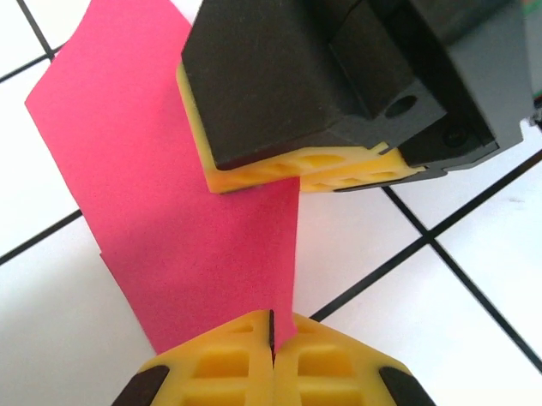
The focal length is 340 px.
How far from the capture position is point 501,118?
6.5 cm

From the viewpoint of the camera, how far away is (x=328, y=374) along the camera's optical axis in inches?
2.90

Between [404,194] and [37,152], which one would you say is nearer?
[404,194]

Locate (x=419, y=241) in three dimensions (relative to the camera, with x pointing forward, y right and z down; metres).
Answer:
(0.144, 0.063, 0.016)

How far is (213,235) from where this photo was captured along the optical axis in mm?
147

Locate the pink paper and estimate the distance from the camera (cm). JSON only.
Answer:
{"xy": [168, 195], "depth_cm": 15.5}

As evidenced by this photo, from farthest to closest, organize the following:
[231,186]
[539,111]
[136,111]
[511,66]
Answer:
[136,111] → [231,186] → [539,111] → [511,66]

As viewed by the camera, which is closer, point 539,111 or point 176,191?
point 539,111

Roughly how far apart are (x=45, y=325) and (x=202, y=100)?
4.99 inches

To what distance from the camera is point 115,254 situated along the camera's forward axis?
15.0 cm

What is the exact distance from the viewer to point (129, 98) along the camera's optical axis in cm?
17.4

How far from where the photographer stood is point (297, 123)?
0.062m

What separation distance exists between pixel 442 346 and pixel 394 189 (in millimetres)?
66

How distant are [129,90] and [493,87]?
16.8 centimetres

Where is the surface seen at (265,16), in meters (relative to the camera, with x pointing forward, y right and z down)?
(0.067, -0.001, -0.037)

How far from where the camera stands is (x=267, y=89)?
2.64 inches

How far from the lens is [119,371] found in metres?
0.135
